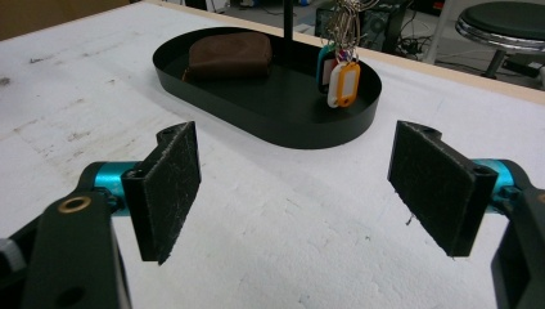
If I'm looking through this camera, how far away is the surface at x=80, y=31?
51.9cm
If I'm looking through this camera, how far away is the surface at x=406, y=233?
19.5cm
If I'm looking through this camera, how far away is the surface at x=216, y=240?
19.7cm
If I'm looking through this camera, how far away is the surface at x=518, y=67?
159.5cm
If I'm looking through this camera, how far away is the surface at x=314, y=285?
17.2cm
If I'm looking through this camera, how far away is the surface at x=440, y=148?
8.5cm
